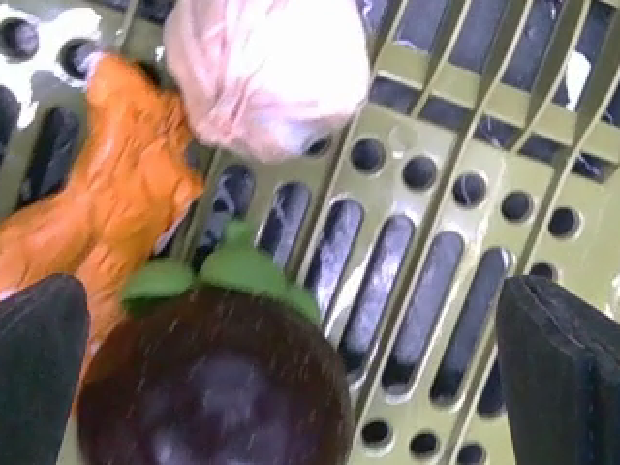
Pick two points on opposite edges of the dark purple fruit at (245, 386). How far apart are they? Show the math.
Real size ≈ 6.1 cm
Endpoints: (80, 448), (336, 353)
Size in the image = √((336 − 80)² + (448 − 353)²) = 273 px
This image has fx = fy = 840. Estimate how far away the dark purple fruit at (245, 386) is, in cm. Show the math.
Distance = focal length × real size / size in the image = 840 × 6.1 / 273 = 18.8 cm
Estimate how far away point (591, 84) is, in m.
0.25
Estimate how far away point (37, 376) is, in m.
0.12
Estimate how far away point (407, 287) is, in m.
0.25
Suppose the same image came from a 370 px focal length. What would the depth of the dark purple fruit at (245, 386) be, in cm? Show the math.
Distance = focal length × real size / size in the image = 370 × 6.1 / 273 = 8.3 cm
